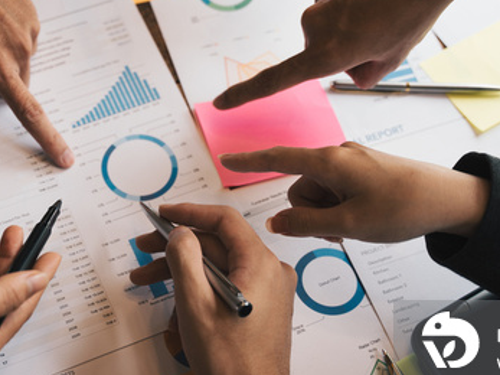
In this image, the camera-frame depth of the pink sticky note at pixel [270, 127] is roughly 61.9 cm.
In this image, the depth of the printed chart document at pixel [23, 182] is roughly 58.2 cm.
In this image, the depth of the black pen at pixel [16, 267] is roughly 51.4 cm.
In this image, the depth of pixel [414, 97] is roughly 64.3 cm.
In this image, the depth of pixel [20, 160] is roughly 59.1 cm.
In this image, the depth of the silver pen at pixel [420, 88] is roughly 64.0 cm.
